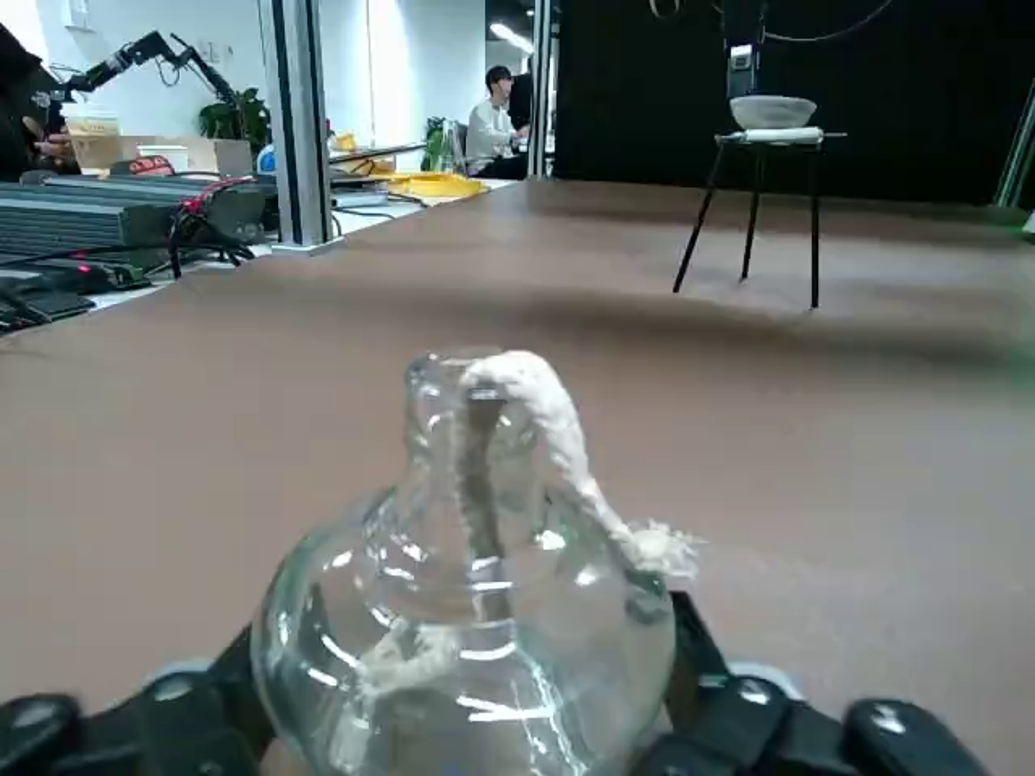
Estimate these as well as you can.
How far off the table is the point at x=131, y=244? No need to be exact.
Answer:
2 centimeters.
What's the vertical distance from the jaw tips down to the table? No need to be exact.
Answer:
2 centimeters.
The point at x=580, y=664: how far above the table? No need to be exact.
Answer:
4 centimeters.
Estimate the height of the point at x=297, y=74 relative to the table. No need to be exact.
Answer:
16 centimeters.
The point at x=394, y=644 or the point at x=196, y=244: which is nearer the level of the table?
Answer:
The point at x=196, y=244.
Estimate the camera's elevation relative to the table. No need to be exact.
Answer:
13 centimeters.
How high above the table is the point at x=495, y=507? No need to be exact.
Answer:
7 centimeters.
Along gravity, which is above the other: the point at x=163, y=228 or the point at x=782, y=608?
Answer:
The point at x=163, y=228.
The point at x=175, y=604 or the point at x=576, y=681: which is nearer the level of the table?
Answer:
The point at x=175, y=604.
